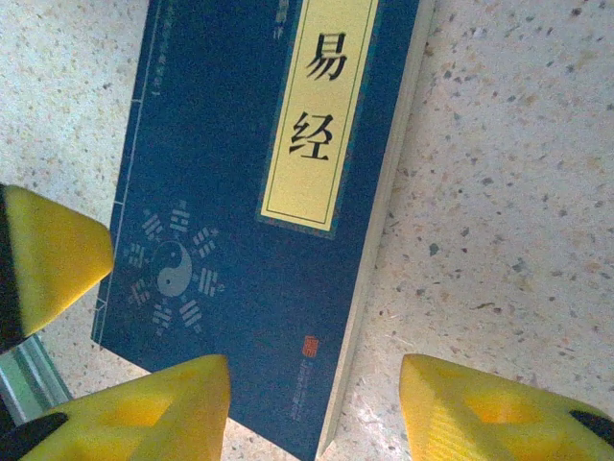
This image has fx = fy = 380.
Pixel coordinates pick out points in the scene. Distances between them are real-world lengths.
Pixel (242, 206) lies at a distance from pixel (424, 307) of about 8 centimeters.
The picture puts pixel (569, 135) at a depth of 12 centimeters.
Comparing how far pixel (119, 93) and pixel (497, 188) are from the camera, the nearer is pixel (497, 188).
